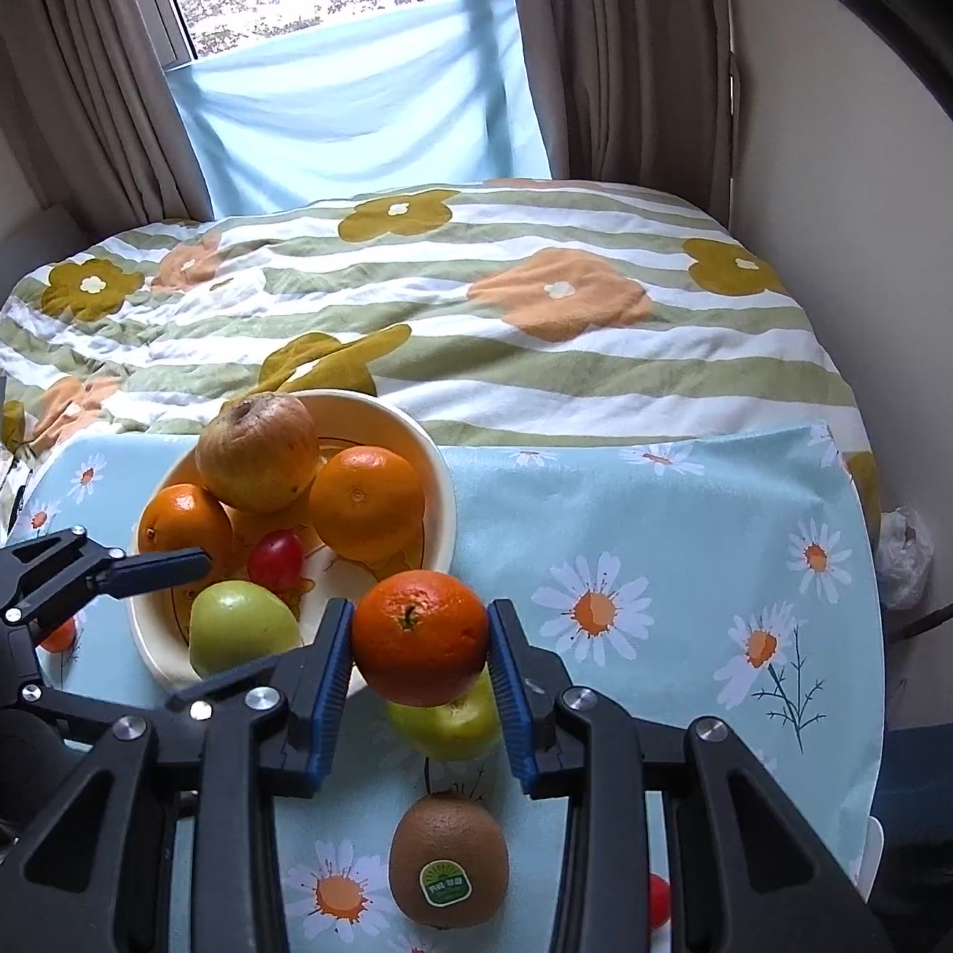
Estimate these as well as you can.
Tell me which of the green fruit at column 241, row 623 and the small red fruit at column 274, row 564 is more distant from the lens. the small red fruit
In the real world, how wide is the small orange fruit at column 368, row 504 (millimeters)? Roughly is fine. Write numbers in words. fifty-six millimetres
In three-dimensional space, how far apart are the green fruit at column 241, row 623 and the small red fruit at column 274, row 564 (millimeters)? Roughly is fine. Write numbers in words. forty-six millimetres
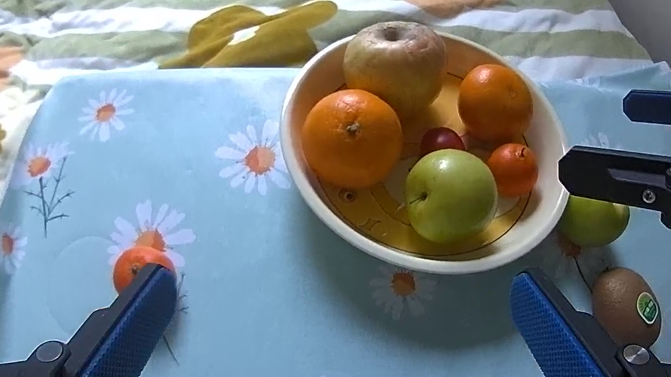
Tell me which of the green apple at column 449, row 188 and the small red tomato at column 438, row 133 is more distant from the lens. the small red tomato
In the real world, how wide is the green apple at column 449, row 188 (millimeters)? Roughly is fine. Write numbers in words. fifty-one millimetres
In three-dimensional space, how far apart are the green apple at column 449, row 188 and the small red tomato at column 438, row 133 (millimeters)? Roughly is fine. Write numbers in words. sixty-one millimetres
